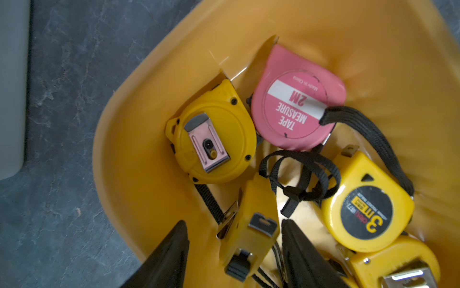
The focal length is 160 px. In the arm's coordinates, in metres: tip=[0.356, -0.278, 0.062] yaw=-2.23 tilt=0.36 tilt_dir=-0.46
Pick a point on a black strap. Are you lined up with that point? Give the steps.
Black strap: at (341, 114)
Where the gripper would land: (232, 230)
Offset right in the picture ≈ 0.069 m
Offset up in the picture ≈ 0.064 m
Picture right, in the arm's axes = (cos(yaw), sin(yaw)) = (cos(-2.23), sin(-2.23)) = (-0.612, -0.790)
Picture up, in the arm's axes = (-sin(yaw), cos(yaw)) = (0.790, -0.612)
Move = offset right × picture right + offset up × picture up = 0.069 × (-0.612, -0.790) + 0.064 × (0.790, -0.612) = (0.008, -0.094) m
Goal = tip + move = (0.356, -0.278) + (0.008, -0.094) = (0.364, -0.372) m
Distance to move = √(0.008² + (-0.094)²) = 0.094 m
Lined up (within 0.02 m)? 0.094 ≥ 0.02, so no
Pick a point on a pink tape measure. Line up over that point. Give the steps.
Pink tape measure: at (297, 88)
Where the gripper would land: (232, 230)
Offset right in the picture ≈ 0.042 m
Offset up in the picture ≈ 0.080 m
Picture right, in the arm's axes = (cos(yaw), sin(yaw)) = (cos(-2.23), sin(-2.23)) = (-0.612, -0.790)
Picture up, in the arm's axes = (-sin(yaw), cos(yaw)) = (0.790, -0.612)
Move = offset right × picture right + offset up × picture up = 0.042 × (-0.612, -0.790) + 0.080 × (0.790, -0.612) = (0.037, -0.082) m
Goal = tip + move = (0.356, -0.278) + (0.037, -0.082) = (0.393, -0.360) m
Distance to move = √(0.037² + (-0.082)²) = 0.090 m
Lined up before moving (within 0.02 m)? 0.090 ≥ 0.02, so no
